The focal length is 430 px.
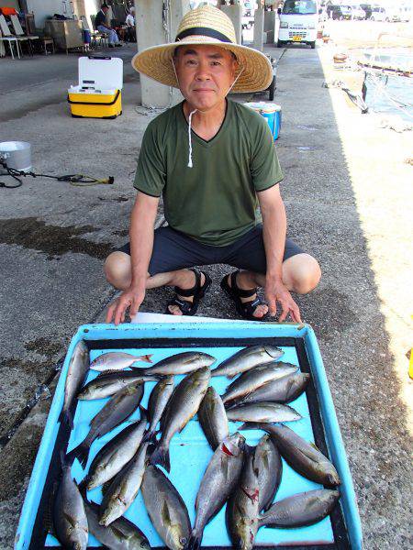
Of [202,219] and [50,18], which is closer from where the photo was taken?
[202,219]

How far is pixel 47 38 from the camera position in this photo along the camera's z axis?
17469mm

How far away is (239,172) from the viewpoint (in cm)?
219

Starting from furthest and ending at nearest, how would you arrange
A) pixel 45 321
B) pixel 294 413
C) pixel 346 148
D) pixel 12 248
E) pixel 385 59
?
1. pixel 385 59
2. pixel 346 148
3. pixel 12 248
4. pixel 45 321
5. pixel 294 413

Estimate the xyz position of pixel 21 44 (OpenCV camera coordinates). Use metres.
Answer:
(-7.42, -9.27, 17.41)

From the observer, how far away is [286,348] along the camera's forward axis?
1.92 m

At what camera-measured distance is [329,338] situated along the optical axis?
7.72ft

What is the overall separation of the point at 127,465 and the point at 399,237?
2.84 metres

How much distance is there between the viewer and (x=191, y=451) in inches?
59.7

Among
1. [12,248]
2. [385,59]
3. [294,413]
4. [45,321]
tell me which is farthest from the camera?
[385,59]

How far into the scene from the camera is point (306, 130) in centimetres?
682

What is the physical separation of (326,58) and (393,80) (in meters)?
4.35

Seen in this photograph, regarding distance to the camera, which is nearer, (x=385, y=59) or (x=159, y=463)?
(x=159, y=463)

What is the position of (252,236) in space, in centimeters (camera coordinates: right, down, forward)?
(25, -21, 234)

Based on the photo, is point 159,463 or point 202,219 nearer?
point 159,463

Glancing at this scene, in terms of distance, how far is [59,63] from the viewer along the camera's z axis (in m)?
14.5

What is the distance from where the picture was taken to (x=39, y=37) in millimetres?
17859

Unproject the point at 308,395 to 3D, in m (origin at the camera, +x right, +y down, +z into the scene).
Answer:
(0.40, 0.47, 1.71)

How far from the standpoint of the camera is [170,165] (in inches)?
85.3

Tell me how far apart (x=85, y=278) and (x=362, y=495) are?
2.04 meters

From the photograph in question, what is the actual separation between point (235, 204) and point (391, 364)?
1.14m

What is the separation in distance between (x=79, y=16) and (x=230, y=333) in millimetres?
24150

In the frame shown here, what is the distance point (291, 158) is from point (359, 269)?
2870 millimetres
